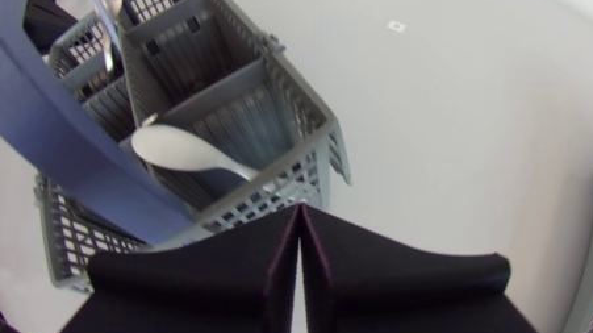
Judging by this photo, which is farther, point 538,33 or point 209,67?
point 538,33

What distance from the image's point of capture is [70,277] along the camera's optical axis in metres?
0.103

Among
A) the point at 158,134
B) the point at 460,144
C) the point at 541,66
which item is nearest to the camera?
the point at 158,134

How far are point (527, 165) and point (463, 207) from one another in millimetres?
82

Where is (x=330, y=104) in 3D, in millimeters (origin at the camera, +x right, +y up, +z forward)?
(30, 54, 259)

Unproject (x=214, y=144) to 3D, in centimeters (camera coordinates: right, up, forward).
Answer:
(-4.3, 1.1, 15.5)

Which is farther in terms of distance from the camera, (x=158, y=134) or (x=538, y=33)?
(x=538, y=33)

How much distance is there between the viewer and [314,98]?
4.76 inches

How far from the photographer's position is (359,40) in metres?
0.289

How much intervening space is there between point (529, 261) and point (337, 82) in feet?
0.769

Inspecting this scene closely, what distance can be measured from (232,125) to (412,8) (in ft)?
0.924

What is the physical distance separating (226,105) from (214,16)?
0.312ft

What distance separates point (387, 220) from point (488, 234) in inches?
3.29

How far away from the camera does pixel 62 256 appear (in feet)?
0.356

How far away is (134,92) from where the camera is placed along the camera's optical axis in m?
0.143

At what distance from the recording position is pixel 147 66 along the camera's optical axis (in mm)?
199

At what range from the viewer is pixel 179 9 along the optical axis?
0.186 metres

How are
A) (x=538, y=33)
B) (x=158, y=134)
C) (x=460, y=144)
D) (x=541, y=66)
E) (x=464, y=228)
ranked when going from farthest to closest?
1. (x=538, y=33)
2. (x=541, y=66)
3. (x=460, y=144)
4. (x=464, y=228)
5. (x=158, y=134)

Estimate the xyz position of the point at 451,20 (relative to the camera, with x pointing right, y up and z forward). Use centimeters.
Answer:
(18.5, 16.8, 28.9)

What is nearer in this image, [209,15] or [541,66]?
[209,15]

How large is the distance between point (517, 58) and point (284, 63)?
0.292 metres

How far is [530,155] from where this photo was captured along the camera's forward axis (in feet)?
0.689

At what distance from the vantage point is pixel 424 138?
0.233m
